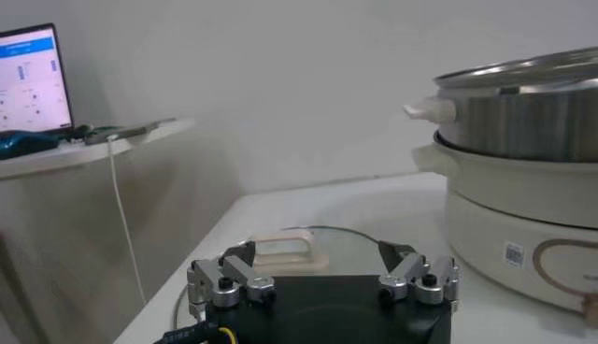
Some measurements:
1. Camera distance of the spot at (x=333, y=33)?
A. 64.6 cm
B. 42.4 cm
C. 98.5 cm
A. 64.6 cm
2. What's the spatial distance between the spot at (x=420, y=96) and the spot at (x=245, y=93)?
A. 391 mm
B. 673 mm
A. 391 mm
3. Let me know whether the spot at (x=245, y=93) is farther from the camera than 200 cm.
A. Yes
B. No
B. No
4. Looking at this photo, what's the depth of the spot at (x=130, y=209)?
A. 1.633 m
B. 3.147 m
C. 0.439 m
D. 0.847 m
D. 0.847 m
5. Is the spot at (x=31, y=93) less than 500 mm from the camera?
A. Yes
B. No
B. No
